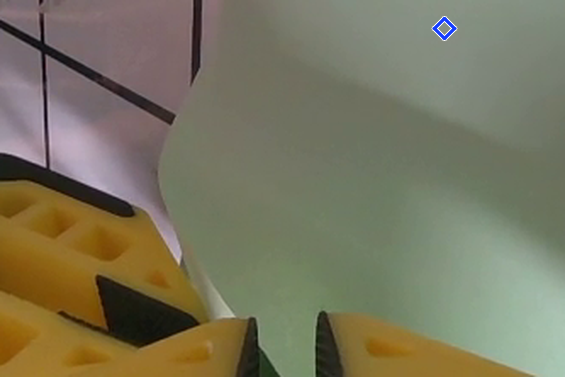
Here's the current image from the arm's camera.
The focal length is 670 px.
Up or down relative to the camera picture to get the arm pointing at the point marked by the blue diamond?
up
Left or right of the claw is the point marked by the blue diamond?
right
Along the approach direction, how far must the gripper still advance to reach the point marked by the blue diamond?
1.6in
